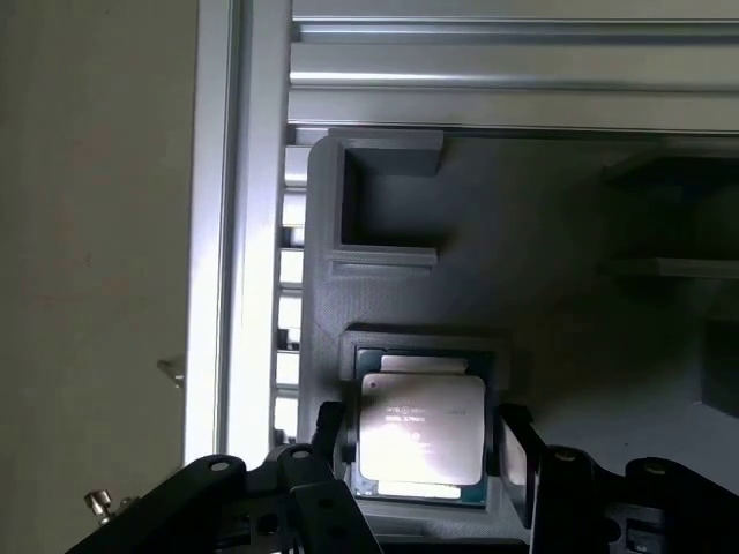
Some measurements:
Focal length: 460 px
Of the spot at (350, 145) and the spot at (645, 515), the spot at (350, 145) is lower.
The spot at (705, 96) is 0.0 centimeters above the work surface.
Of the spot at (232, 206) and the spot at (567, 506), the spot at (232, 206) is lower.
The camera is 17.2 centimeters above the work surface.
